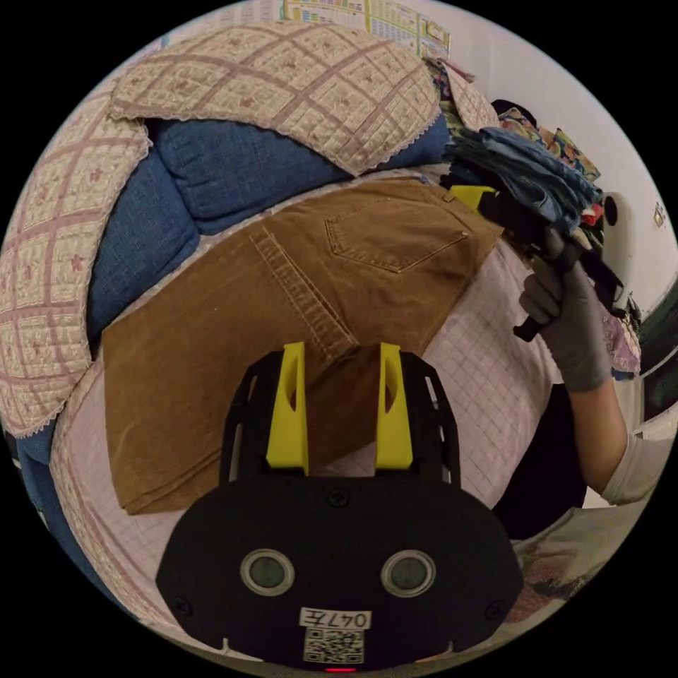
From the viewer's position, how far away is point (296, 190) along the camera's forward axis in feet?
1.881

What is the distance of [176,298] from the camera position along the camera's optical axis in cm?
39.2

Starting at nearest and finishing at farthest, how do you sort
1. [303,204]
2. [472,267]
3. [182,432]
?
1. [182,432]
2. [472,267]
3. [303,204]

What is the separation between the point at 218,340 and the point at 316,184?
66.0 centimetres

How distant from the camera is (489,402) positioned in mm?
286

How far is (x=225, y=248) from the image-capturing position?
459 millimetres

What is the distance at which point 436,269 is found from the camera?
1.287 feet

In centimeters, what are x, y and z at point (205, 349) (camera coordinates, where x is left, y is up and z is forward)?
(26.1, -0.8, 33.0)

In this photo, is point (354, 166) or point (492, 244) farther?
point (354, 166)

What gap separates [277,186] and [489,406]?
824 millimetres

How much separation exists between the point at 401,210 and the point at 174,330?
0.666 m

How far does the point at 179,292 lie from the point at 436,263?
2.079 ft

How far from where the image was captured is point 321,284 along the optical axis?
37.8cm

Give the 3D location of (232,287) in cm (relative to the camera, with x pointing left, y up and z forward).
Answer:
(24.1, 12.8, 39.1)

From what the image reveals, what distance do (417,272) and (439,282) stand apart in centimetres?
5.1

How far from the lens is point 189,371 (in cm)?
31.2

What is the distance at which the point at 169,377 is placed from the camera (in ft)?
1.002

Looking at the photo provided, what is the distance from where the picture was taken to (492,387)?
296mm

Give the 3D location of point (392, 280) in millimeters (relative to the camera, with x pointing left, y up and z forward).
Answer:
(-100, 129, 376)

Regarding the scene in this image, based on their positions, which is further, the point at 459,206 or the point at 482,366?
the point at 459,206

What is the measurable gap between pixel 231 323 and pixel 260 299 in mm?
74

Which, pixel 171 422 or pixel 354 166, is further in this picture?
pixel 354 166

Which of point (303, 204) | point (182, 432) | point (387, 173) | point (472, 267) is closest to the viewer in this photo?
point (182, 432)
